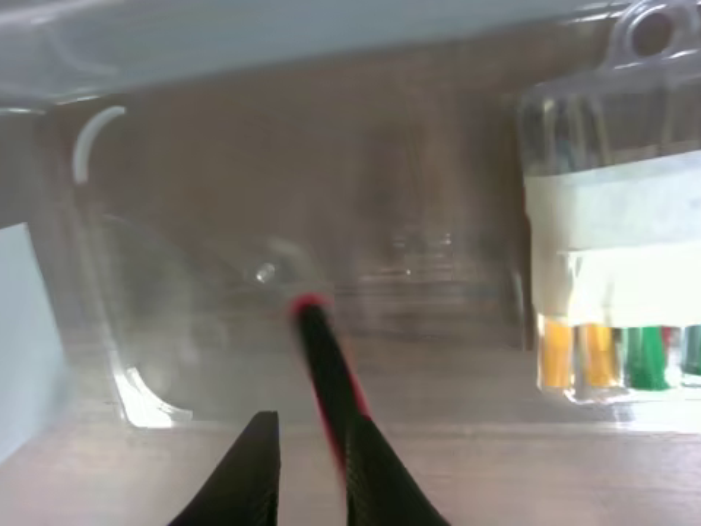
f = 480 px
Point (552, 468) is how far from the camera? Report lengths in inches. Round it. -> 9 in
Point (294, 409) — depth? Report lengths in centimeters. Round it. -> 22 cm
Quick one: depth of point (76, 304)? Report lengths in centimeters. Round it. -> 22 cm
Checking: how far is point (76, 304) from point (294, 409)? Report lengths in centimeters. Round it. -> 12 cm
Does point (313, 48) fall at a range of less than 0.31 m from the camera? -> yes
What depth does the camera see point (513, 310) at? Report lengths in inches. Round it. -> 8 in
